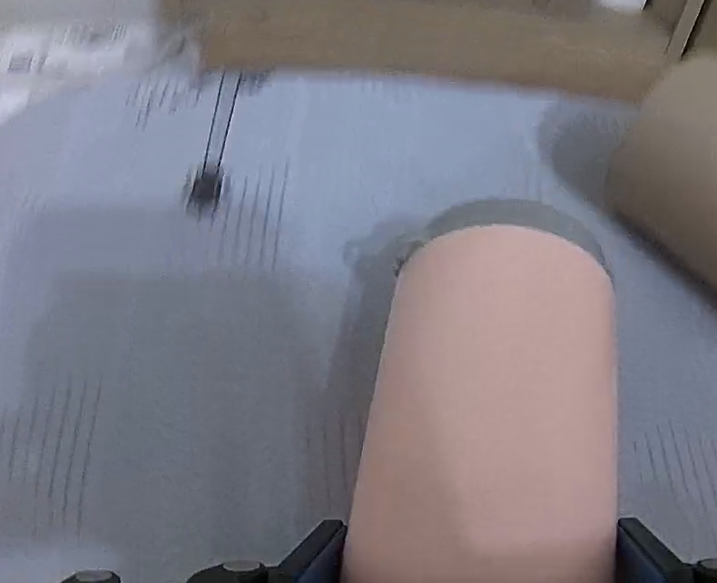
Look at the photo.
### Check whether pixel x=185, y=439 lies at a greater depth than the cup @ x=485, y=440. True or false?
True

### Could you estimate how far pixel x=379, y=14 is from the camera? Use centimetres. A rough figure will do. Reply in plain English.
The distance between the lens and pixel x=379, y=14 is 56 centimetres.

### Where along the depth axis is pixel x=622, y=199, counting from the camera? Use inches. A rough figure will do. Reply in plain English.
From the lens, pixel x=622, y=199 is about 10 inches away.

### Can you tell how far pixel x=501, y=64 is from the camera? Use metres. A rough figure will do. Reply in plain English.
In camera coordinates, pixel x=501, y=64 has a depth of 0.58 metres.

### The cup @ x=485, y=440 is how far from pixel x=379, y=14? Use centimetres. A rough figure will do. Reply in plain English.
A straight line from pixel x=379, y=14 to the cup @ x=485, y=440 would be 51 centimetres long.

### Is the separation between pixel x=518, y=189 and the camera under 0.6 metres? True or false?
True

